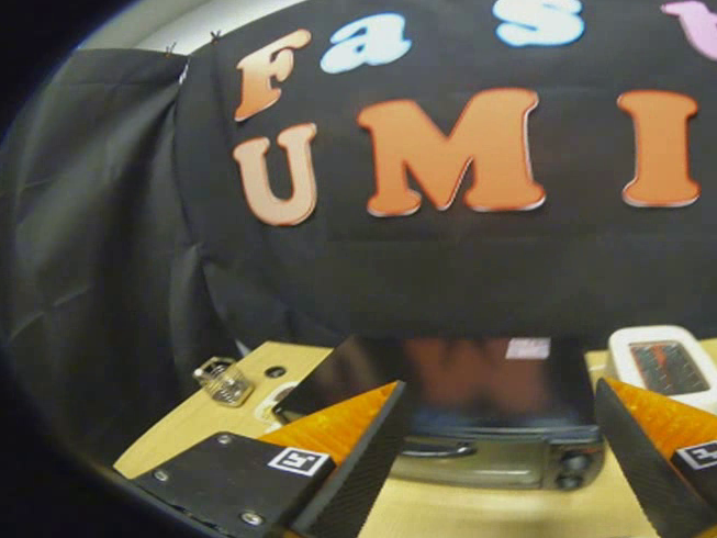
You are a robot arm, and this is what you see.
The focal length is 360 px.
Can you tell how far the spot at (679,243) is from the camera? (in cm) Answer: 44.4 centimetres
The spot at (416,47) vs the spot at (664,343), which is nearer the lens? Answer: The spot at (664,343)
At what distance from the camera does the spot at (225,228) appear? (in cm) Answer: 99.5 centimetres
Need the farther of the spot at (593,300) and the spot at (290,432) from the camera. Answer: The spot at (593,300)
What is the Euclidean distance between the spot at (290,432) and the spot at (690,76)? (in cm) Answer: 78.5 centimetres
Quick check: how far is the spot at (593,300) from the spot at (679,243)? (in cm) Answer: 20.9 centimetres
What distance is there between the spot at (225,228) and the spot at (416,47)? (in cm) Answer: 72.3 centimetres
